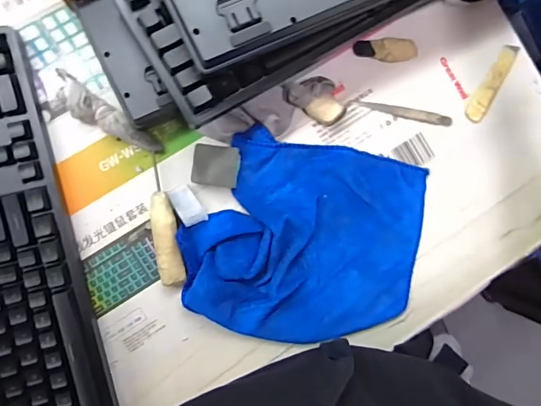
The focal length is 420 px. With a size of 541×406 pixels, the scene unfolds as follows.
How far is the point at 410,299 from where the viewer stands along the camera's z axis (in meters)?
0.46

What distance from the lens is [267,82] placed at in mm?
383

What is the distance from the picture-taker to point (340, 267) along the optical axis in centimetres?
44.3

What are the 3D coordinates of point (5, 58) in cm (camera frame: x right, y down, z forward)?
(-24.0, -13.1, 38.5)

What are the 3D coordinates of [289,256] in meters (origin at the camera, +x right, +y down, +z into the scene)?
(0.019, 0.055, 0.429)

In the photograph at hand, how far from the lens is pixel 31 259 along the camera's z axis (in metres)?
0.39

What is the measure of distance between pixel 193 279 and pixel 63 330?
124 millimetres

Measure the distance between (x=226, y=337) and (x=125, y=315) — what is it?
0.345ft

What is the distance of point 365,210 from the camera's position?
0.44m

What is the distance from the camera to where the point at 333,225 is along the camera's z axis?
0.44m

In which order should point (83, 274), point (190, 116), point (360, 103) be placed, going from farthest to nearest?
point (360, 103) > point (83, 274) > point (190, 116)

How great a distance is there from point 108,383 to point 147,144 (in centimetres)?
23.3

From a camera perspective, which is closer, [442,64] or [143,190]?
[143,190]

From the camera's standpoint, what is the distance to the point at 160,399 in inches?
16.64

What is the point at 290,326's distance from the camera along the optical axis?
1.415 ft

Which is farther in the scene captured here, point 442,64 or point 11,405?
point 442,64

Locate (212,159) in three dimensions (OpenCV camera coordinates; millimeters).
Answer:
(-57, -43, 415)

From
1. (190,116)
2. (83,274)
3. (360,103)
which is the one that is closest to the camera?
(190,116)

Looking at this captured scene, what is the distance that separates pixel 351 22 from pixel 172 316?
0.33 metres

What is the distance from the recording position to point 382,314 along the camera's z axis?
44.7cm

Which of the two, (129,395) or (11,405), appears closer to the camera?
(11,405)

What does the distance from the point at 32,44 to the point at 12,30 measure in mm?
23

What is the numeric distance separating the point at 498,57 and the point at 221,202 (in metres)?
0.35
